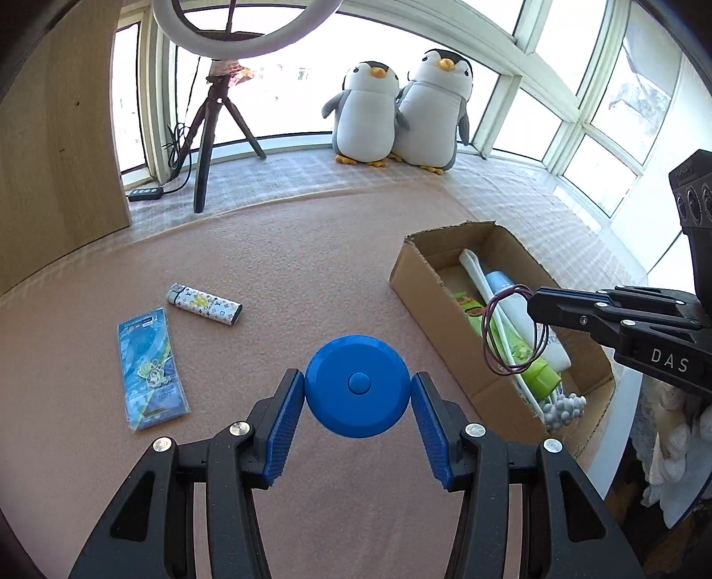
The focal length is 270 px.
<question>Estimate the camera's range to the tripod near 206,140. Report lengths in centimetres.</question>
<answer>28.0</answer>
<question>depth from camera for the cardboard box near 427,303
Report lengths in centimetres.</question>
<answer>24.4</answer>
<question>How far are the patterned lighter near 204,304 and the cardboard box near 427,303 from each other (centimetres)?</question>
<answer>20.6</answer>
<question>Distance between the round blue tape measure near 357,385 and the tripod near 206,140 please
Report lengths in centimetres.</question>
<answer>36.6</answer>
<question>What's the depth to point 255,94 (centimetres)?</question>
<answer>36.9</answer>
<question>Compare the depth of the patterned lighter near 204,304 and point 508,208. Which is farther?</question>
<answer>point 508,208</answer>
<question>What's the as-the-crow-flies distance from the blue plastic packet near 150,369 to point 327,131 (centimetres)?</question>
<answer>55.4</answer>
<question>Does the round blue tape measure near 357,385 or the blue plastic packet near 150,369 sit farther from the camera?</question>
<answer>blue plastic packet</answer>
